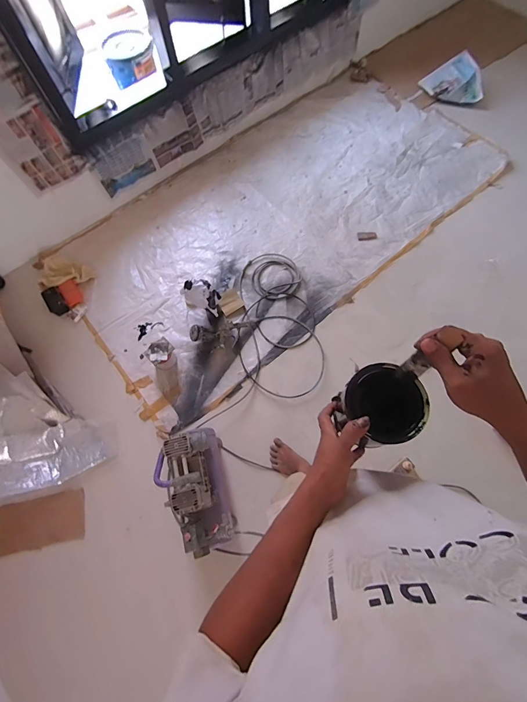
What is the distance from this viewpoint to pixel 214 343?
152.0 cm

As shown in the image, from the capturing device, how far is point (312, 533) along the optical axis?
403mm

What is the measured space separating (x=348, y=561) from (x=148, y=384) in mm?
1363

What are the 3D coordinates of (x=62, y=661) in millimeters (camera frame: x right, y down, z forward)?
(-765, 1186, 1243)

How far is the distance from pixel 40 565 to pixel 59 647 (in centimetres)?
30.2

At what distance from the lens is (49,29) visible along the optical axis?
1.381 meters

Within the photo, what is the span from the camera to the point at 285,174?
189.7 cm

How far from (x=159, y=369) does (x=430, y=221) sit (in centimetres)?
161.4

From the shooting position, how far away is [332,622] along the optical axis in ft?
0.730

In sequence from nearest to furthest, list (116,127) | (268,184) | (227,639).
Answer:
(227,639) < (116,127) < (268,184)

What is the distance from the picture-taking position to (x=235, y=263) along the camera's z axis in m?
1.704

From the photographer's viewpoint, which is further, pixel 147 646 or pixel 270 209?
pixel 270 209

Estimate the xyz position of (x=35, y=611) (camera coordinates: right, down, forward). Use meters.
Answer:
(-0.893, 1.020, 1.276)

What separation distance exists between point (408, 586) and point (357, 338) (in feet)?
4.633

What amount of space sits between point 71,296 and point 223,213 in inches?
35.39

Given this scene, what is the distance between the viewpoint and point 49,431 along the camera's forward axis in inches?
53.25

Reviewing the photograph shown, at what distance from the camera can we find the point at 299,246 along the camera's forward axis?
1718 millimetres

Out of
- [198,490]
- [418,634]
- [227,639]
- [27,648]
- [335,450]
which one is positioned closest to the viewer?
[418,634]

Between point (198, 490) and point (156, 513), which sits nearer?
point (198, 490)

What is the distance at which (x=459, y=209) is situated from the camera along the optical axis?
179.5 cm

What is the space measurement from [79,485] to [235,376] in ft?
2.626

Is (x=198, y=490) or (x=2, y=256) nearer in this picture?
(x=198, y=490)

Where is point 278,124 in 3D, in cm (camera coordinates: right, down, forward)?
(9.6, -141.3, 202.9)
